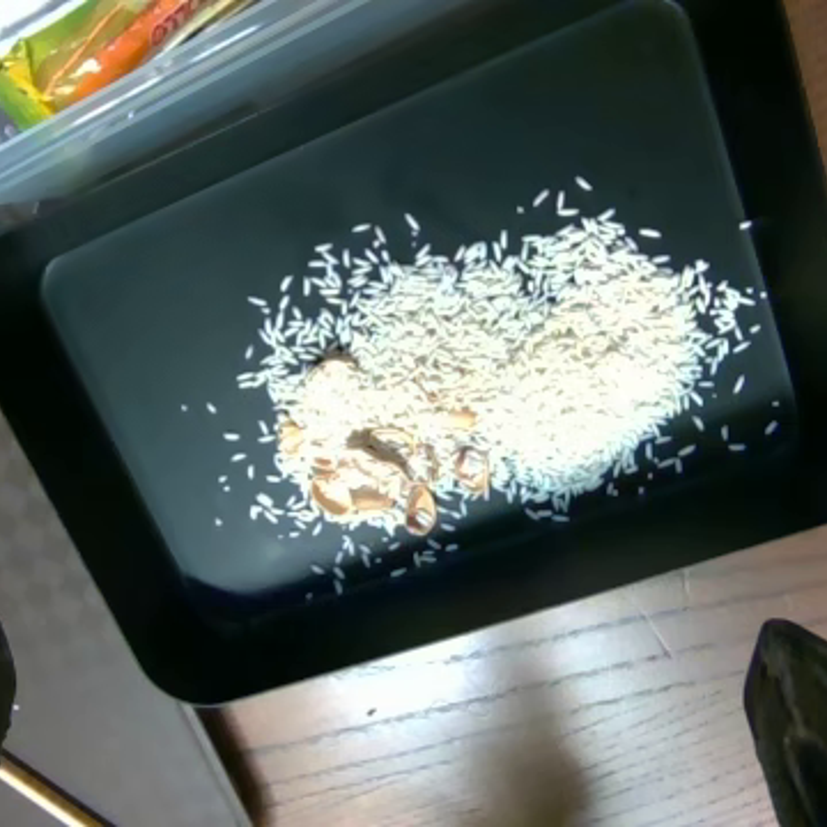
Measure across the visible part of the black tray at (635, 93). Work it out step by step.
Actual size ≈ 20.2 cm
Edges: (342, 75), (507, 618)
Size in pixels = √((507 - 342)² + (618 - 75)²) = 568 px
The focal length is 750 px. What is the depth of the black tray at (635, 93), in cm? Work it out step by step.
Distance from the camera = focal length × actual size / size in pixels = 750 × 20.2 / 568 = 26.7 cm
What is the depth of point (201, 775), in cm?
33.9
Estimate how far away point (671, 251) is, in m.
0.256
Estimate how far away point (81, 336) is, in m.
0.287
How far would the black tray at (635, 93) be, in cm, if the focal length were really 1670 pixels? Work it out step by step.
Distance from the camera = focal length × actual size / size in pixels = 1670 × 20.2 / 568 = 59.4 cm
